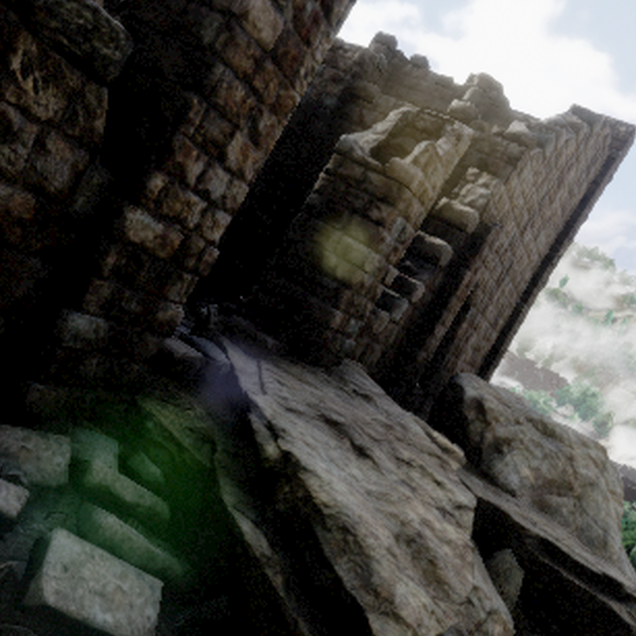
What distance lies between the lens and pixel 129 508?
5.40m

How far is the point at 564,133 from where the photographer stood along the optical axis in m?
16.4

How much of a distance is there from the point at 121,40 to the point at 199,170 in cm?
127

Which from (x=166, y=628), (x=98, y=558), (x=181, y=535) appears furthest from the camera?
(x=181, y=535)

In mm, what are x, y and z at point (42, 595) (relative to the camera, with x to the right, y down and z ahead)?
(-1639, 1640, 3925)

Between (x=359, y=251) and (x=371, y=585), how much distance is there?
5509 millimetres

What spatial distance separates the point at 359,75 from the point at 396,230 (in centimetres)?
816

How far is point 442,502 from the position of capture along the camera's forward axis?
7.41 m

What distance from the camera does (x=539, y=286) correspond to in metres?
23.4

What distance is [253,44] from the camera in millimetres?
5413

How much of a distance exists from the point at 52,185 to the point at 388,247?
19.3ft

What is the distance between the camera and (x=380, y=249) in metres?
9.71

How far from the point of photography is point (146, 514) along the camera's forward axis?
5504 millimetres

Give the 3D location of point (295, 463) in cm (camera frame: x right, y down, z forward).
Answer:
(-20, 123, 570)

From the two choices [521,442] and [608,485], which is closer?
[521,442]

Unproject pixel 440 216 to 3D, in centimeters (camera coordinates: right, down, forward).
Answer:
(255, -216, 1395)

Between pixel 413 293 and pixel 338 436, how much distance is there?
608 centimetres

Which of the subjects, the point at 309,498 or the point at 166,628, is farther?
the point at 309,498

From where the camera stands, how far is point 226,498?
5.50 meters

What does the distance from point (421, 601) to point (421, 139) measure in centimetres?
757

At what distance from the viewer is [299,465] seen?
5667mm

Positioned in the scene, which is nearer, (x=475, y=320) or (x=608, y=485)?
(x=608, y=485)

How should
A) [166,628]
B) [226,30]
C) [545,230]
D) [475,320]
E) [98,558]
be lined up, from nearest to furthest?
1. [98,558]
2. [166,628]
3. [226,30]
4. [475,320]
5. [545,230]
